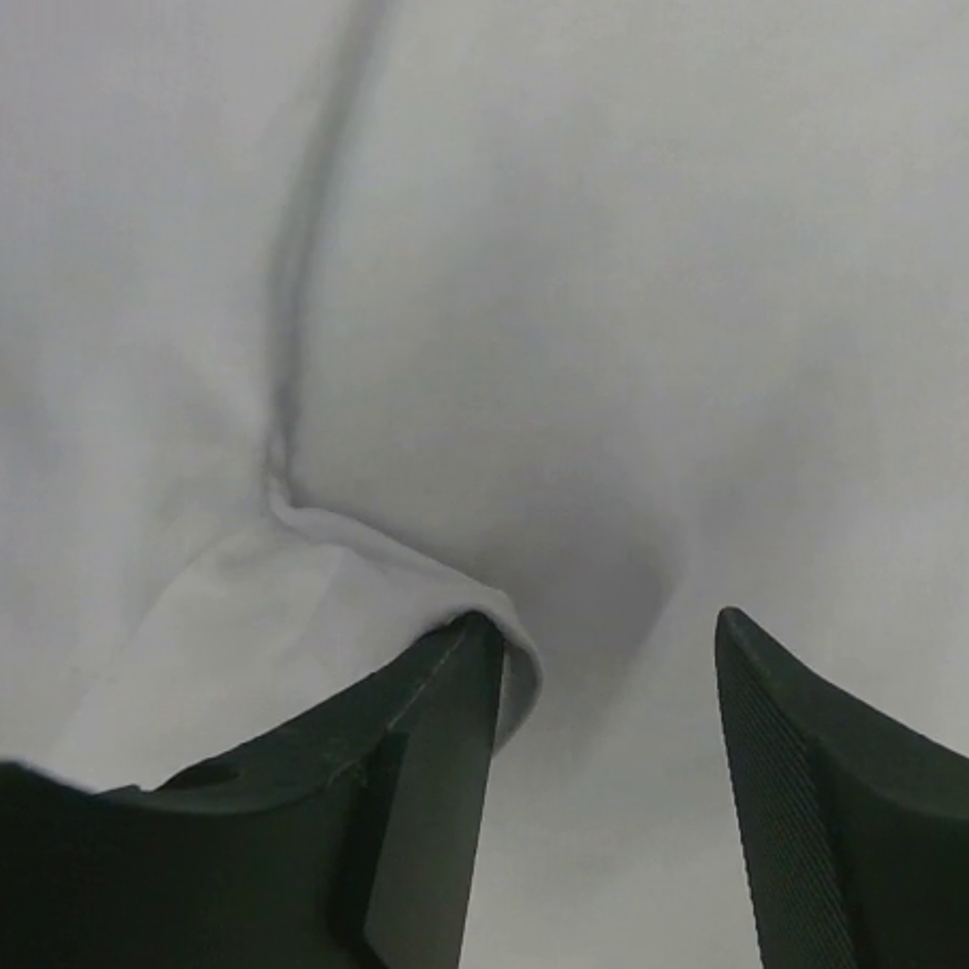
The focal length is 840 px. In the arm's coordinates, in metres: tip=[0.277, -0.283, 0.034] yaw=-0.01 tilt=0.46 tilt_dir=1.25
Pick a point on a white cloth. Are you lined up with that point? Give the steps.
White cloth: pixel (876, 325)
Going straight down, the gripper lands at: (590, 570)
Gap right in the picture ≈ 0.053 m
Gap up in the picture ≈ 0.048 m
Picture right, in the arm's axes = (cos(yaw), sin(yaw)) = (cos(-0.01), sin(-0.01)) = (1.000, -0.010)
Picture up, in the arm's axes = (-sin(yaw), cos(yaw)) = (0.010, 1.000)
Move = gap right * picture right + gap up * picture up = 0.053 * (1.000, -0.010) + 0.048 * (0.010, 1.000) = (0.053, 0.047) m
Target = tip + move = (0.277, -0.283) + (0.053, 0.047) = (0.330, -0.236) m
Length of the move = sqrt(0.053^2 + 0.047^2) = 0.071 m
Lined up (within 0.02 m)? 0.071 >= 0.02, so no
